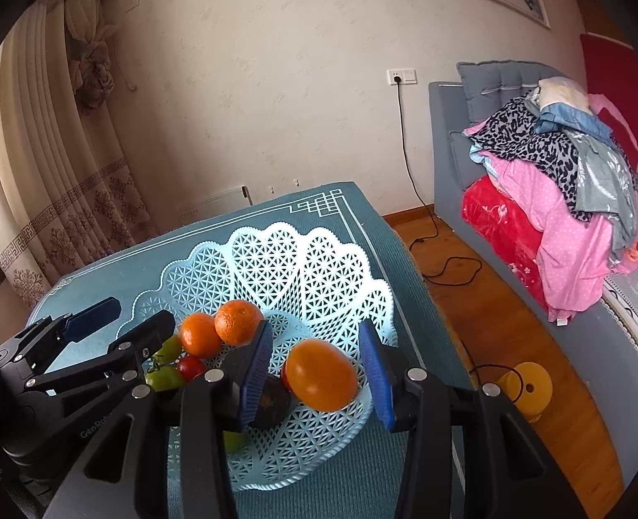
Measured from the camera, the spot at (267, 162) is 49.6 inches away.
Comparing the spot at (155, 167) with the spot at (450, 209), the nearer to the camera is the spot at (155, 167).
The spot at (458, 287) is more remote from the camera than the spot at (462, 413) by 41.2 inches.
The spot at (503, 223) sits 37.1 inches from the camera.
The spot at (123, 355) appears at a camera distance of 3.5 inches.
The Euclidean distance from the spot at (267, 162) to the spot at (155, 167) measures 24.9 inches.
